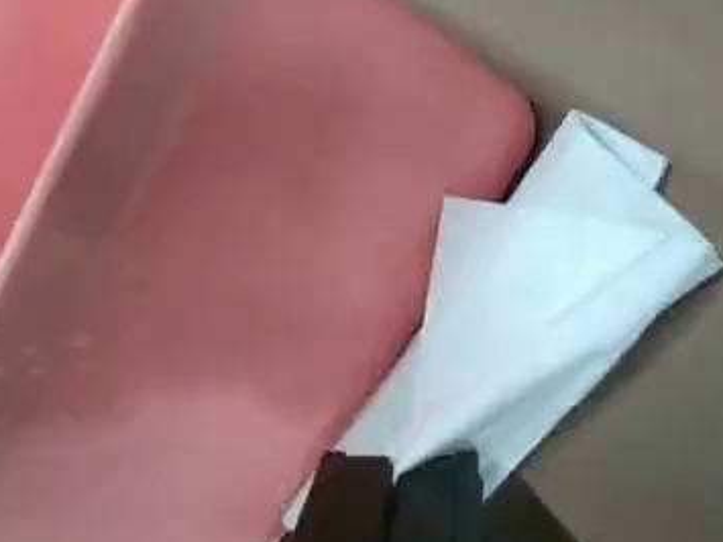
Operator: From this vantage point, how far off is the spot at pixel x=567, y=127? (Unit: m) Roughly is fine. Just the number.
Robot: 0.18
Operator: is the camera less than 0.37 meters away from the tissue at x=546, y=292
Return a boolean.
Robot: True
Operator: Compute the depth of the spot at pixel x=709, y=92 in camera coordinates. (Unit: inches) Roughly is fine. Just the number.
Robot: 6
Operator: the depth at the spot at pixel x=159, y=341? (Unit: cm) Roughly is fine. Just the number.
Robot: 16
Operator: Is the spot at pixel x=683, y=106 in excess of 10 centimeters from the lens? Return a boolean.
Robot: True
